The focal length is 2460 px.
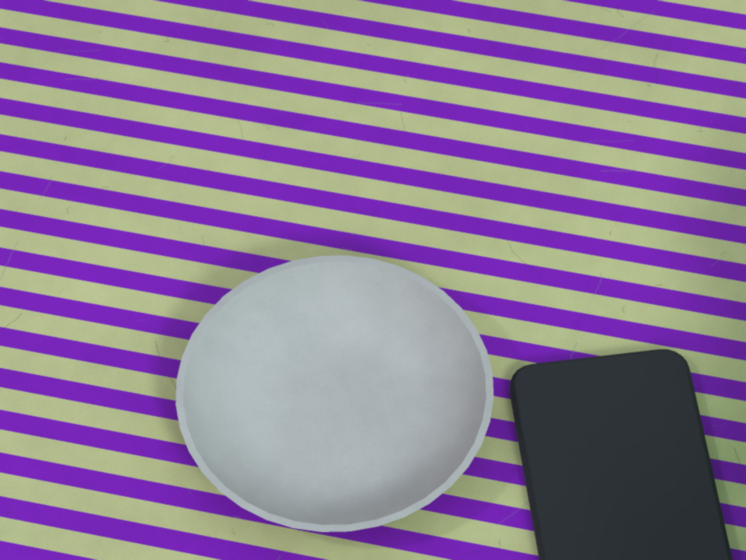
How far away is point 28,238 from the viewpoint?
1049 millimetres

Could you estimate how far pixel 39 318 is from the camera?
40.45 inches

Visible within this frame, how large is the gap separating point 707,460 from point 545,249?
12.2cm

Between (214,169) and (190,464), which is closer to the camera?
(190,464)

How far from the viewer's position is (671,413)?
3.246 ft

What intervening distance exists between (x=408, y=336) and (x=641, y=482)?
0.375 ft

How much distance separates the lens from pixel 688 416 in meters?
0.99

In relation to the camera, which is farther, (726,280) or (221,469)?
(726,280)

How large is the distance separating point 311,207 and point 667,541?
0.22m

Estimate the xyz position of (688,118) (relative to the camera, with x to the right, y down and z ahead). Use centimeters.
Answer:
(13.8, -7.1, 107.8)

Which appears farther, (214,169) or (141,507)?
(214,169)

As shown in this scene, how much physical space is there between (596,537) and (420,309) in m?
0.12

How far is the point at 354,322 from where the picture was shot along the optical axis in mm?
1016

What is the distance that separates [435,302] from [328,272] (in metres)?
0.05

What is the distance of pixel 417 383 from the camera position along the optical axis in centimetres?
100.3

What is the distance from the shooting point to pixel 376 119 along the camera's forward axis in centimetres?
108.0

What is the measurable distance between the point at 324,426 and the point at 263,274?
6.8cm

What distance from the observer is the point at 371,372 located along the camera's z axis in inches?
39.62

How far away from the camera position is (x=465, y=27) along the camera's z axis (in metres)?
1.11

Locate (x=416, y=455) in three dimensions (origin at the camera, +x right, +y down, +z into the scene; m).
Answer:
(0.017, 0.070, 0.984)

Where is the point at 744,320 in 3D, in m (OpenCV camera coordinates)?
(0.155, 0.017, 1.022)
